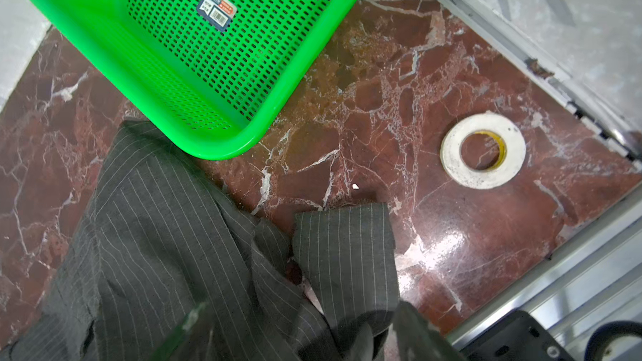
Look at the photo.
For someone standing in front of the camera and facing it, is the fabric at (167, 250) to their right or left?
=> right
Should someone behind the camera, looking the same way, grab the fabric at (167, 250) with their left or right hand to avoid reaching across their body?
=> left
